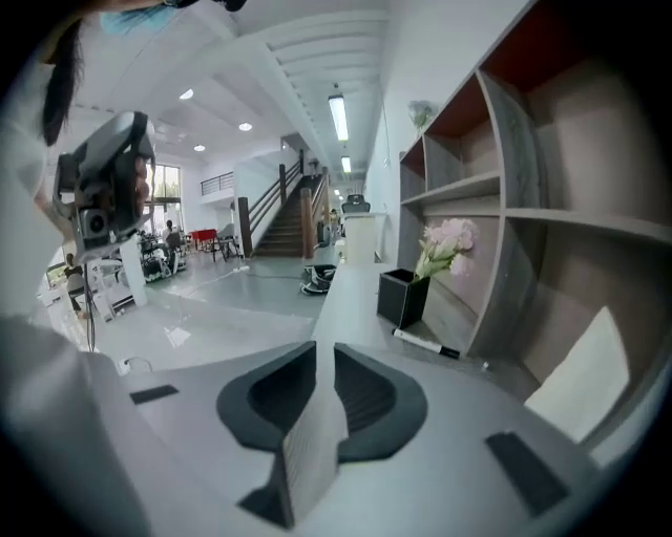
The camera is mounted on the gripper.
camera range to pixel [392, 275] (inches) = 15.5
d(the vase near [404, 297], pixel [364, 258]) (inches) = 51.9
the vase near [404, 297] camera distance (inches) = 12.5
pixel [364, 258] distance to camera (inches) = 63.3
